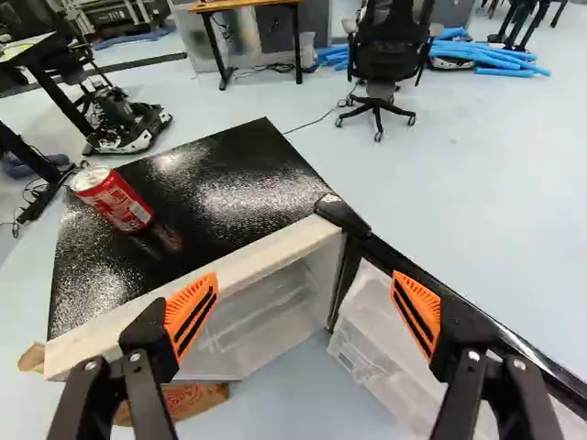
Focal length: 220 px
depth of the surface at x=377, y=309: 37.5 cm
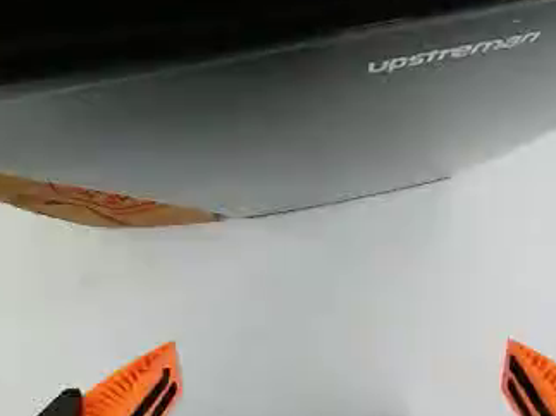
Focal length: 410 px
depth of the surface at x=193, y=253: 92.0 cm
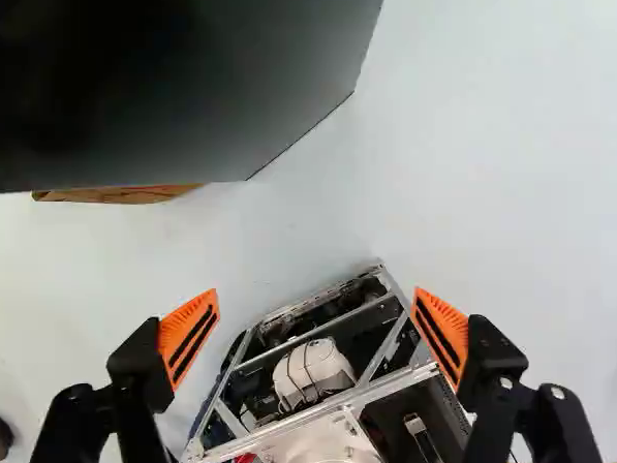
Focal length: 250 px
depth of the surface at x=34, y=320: 106.4 cm
